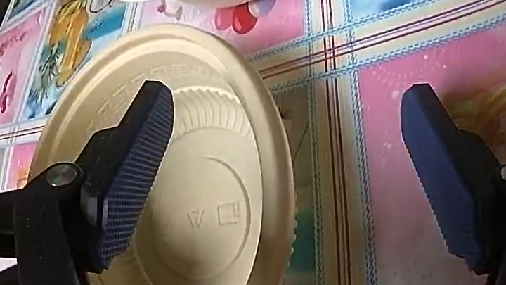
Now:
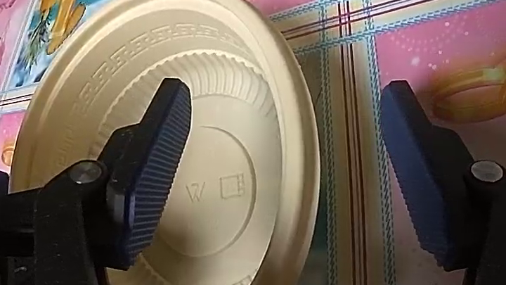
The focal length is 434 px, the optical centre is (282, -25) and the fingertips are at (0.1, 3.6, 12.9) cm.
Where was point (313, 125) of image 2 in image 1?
[287, 154]
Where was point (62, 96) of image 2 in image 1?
[69, 131]
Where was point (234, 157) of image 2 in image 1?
[230, 187]
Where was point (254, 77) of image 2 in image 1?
[243, 112]
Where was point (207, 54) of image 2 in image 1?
[202, 90]
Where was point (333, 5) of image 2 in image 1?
[319, 41]
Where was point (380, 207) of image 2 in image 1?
[362, 233]
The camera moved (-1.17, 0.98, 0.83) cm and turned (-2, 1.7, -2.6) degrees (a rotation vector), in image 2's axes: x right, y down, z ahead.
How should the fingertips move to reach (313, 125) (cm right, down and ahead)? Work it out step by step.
Match in image 1: (287, 154)
Lens distortion: large, but it mostly cancels out here
Corrected for the turn = (287, 154) rotated by (2, -1.7, 2.6) degrees = (266, 136)
Parallax in x = 266 - 313 = -47 px
Pixels from centre = 266 - 282 = -16 px
Depth = (focal length * move right - pixels from centre * move ahead) / parallax = (434 * (-1.17) - (-16) * 0.83) / (-47) = (-507.78 - (-13.28)) / (-47) = -494.5 / (-47) = 10.5 cm
Right of the camera: about 0.8 cm
Down from the camera: about 3.8 cm
From the fingertips = (right, down, depth) - fingertips = (0.8, 3.8, 10.5) - (0.1, 3.6, 12.9) = (0.7, 0.2, -2.4) cm
If I closed now, would that point be between the fingertips? yes
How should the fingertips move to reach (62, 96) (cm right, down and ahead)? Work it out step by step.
Match in image 1: (69, 131)
Lens distortion: too large to triangulate
Depth: about 17.2 cm
Right of the camera: about -9.9 cm
Down from the camera: about 5.4 cm
From the fingertips = (right, down, depth) - fingertips = (-9.9, 5.4, 17.2) - (0.1, 3.6, 12.9) = (-10.0, 1.8, 4.3) cm
If I closed now, would that point be between the fingertips? no
